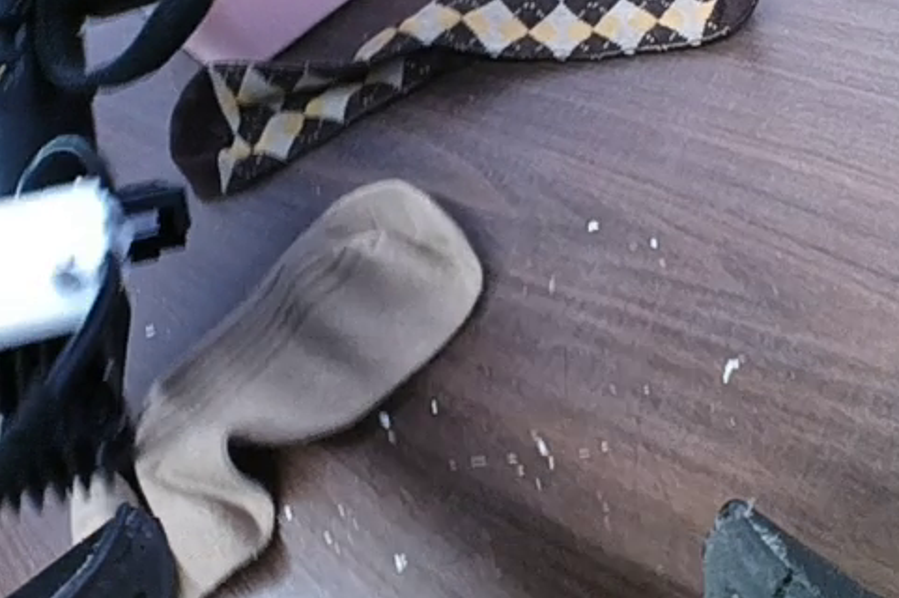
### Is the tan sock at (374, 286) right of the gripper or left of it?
I'd say left.

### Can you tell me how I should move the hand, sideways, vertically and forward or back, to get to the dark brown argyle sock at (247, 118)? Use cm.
To get to the dark brown argyle sock at (247, 118): 8.8 centimeters left, 1.0 centimeters up and 22.6 centimeters forward.

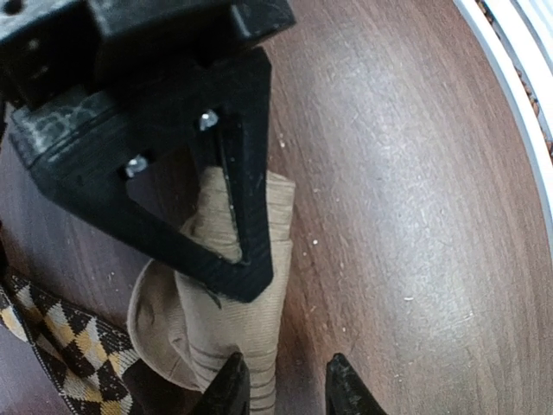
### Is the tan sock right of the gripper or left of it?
I'd say left.

